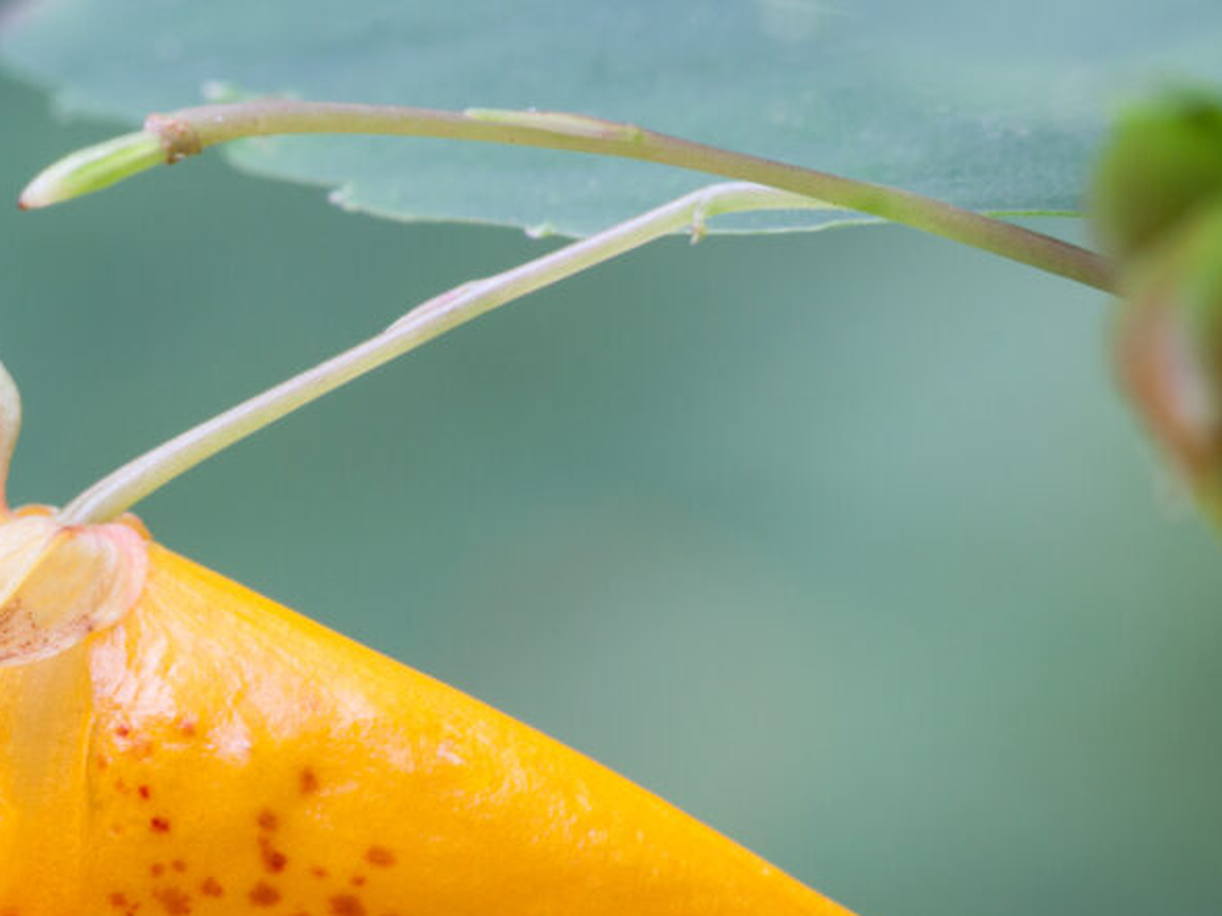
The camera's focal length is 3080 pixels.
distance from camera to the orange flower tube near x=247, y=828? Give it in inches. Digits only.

2.3

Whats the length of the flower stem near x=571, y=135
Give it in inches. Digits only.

0.7

